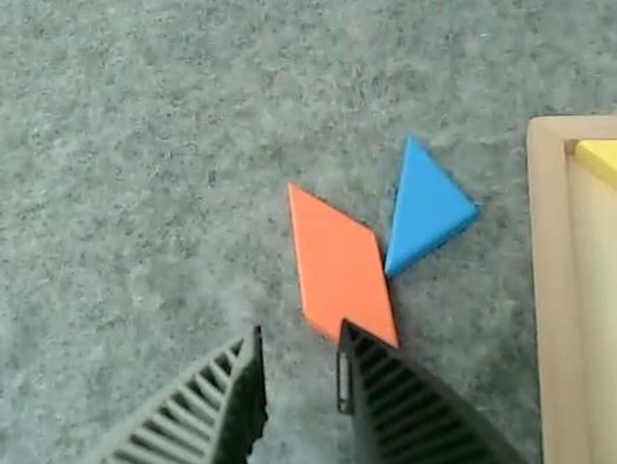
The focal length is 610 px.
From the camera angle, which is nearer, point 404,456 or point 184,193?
point 404,456

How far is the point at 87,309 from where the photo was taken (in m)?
0.198

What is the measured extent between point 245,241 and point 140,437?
0.364ft

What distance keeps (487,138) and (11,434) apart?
0.174m

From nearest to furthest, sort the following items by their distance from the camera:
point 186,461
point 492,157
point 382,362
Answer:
point 186,461, point 382,362, point 492,157

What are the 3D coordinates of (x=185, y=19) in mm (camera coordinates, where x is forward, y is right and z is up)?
(254, -50, 86)

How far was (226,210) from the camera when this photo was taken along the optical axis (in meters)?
0.208

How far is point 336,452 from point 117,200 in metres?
0.114

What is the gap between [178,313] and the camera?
192 mm

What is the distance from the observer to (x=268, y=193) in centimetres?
20.8

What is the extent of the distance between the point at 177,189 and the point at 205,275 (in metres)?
0.036

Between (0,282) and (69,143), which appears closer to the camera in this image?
(0,282)

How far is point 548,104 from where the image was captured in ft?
0.678

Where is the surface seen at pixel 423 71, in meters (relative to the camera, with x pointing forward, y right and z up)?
(0.222, 0.041, 0.058)

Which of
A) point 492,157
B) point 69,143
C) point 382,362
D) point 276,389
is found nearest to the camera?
point 382,362

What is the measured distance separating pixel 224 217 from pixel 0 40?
0.139 metres

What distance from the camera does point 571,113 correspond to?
20.4 cm

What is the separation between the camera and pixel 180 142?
0.736 ft

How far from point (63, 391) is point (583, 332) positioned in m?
0.153

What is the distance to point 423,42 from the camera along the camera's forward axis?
22.8 centimetres

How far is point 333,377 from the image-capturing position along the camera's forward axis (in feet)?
0.574

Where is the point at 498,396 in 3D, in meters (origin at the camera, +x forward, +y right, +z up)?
(0.165, 0.052, -0.045)

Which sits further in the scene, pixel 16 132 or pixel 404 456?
pixel 16 132
